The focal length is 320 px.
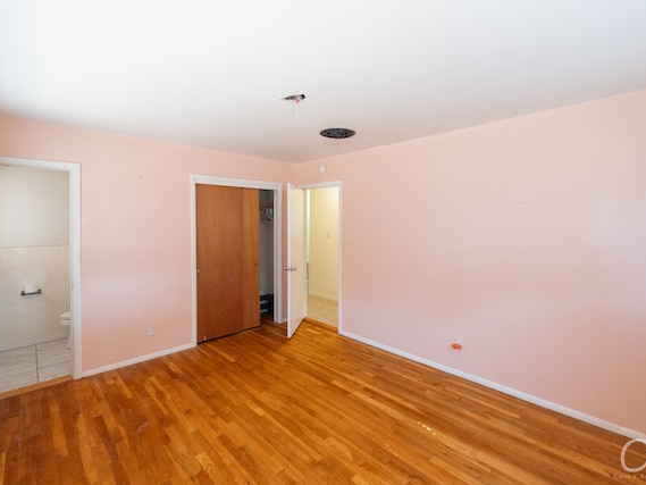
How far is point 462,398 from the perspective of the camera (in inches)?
105

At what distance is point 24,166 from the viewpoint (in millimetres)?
2837

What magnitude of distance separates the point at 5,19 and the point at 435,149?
3009 mm

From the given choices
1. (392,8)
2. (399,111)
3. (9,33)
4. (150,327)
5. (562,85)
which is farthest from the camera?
(150,327)

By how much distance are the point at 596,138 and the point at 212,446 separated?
3.42 meters

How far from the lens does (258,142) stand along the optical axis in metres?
3.44

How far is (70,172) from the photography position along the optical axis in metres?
3.04

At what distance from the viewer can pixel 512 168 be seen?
2.62 meters

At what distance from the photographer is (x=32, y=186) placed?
12.5 ft

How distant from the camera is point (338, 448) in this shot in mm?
2109

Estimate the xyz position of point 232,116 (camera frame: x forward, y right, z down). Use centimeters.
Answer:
(262, -73, -103)

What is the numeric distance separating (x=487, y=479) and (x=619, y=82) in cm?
254

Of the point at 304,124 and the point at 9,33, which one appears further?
the point at 304,124

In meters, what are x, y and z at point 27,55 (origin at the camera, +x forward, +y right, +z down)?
(1.71, -1.53, -0.97)

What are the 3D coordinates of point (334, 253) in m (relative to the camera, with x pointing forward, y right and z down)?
(6.05, 0.23, 0.22)

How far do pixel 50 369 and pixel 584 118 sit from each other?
17.2 feet

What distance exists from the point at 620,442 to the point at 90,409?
12.9 ft

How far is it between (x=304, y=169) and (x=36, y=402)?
12.2 feet

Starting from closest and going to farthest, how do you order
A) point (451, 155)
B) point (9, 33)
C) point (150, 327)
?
point (9, 33)
point (451, 155)
point (150, 327)

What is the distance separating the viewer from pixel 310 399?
2697 millimetres

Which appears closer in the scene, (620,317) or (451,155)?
(620,317)

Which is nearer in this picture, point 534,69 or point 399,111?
point 534,69

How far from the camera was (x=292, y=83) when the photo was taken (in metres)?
1.97
